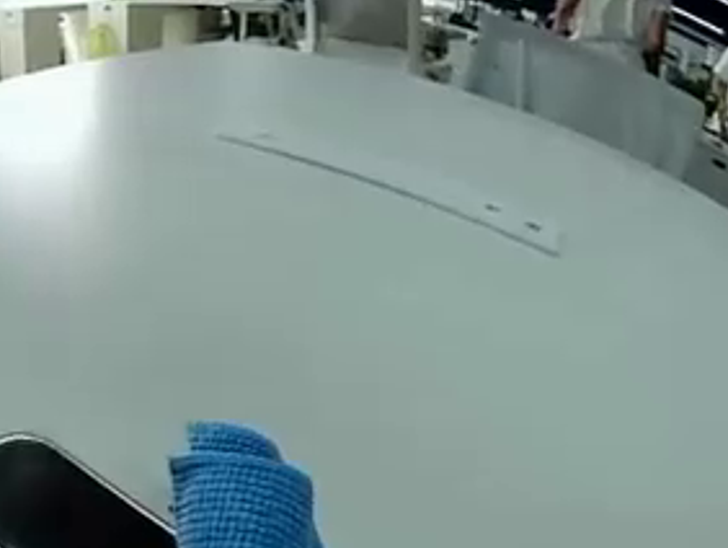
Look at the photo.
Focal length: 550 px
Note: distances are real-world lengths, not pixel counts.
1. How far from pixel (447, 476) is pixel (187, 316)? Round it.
~13 centimetres
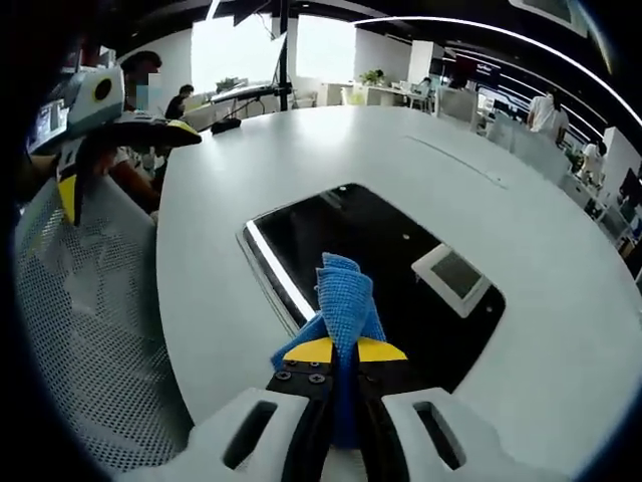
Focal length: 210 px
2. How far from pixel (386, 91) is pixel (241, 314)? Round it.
~418 centimetres
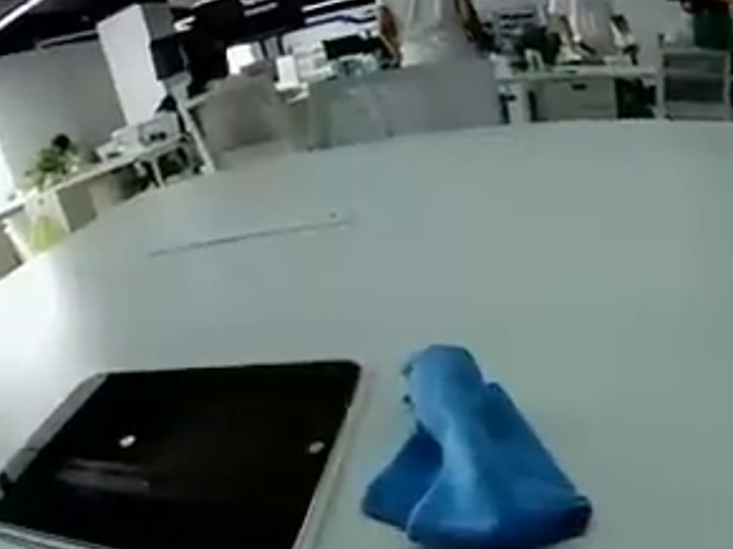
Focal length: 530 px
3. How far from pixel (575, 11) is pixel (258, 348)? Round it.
~394 centimetres
